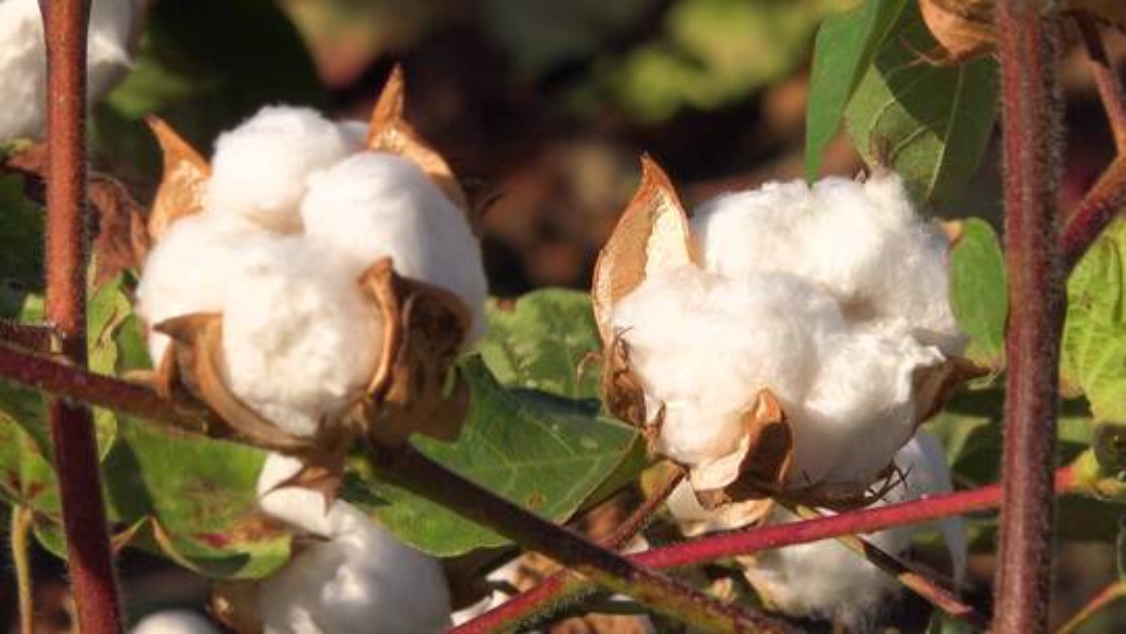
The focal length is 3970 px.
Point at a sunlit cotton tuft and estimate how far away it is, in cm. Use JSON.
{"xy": [795, 326], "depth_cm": 63.3}
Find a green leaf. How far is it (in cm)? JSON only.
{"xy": [503, 464], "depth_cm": 72.5}
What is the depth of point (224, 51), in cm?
95.5
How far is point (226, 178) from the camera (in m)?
0.596
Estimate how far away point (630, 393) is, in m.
0.645
